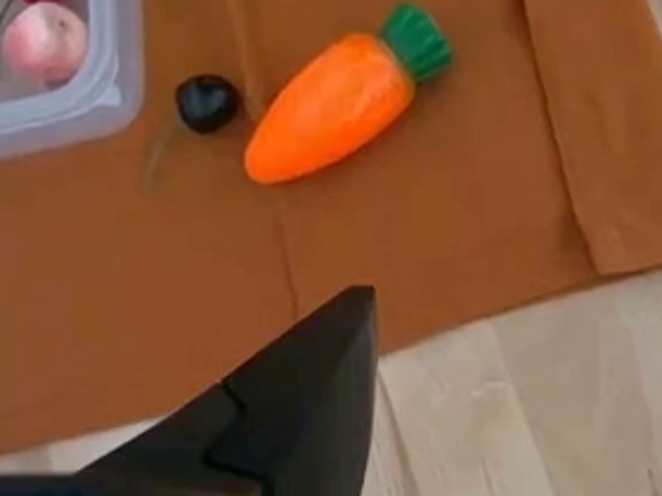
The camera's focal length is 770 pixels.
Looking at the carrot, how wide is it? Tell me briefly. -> About 3.8 cm.
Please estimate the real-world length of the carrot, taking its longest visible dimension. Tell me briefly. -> Best guess, 9.3 cm.
